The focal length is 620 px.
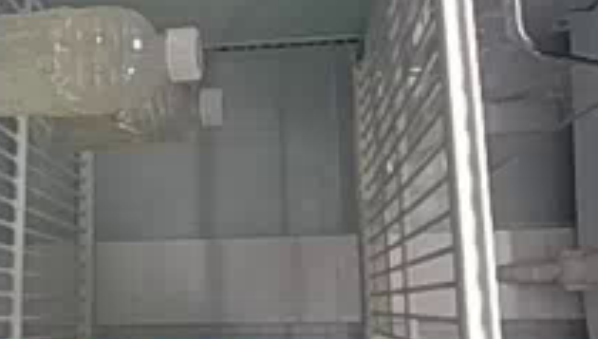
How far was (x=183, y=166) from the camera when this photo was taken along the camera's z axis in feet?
2.09

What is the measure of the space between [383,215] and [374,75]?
0.12 metres

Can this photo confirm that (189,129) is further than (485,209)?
Yes

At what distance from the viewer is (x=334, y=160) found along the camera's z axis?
2.100 feet

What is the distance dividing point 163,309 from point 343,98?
28.0cm

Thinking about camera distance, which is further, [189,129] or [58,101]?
[189,129]

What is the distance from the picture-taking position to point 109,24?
0.34 meters

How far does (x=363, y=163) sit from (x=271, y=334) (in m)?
0.19

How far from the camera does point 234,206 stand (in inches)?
24.79

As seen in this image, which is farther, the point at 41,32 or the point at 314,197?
the point at 314,197

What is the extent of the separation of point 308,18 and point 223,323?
29.8 centimetres

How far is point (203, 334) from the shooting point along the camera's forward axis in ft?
1.94

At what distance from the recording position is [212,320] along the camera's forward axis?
592 millimetres

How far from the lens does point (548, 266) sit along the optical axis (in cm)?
57.4

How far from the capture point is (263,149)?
0.64 metres

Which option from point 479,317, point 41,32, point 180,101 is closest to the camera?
point 479,317

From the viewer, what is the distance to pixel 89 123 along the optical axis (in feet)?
1.50

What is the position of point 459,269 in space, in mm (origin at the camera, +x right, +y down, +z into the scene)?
(66, 42, 269)

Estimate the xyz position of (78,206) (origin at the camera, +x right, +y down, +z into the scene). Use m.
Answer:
(-0.223, 0.037, 0.599)

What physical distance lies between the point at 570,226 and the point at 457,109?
38.9cm

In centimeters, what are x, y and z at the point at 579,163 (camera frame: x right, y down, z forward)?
(25.2, -0.3, 60.7)

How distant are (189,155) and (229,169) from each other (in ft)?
0.15

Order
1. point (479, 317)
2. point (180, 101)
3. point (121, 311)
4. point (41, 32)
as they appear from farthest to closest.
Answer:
point (121, 311) → point (180, 101) → point (41, 32) → point (479, 317)
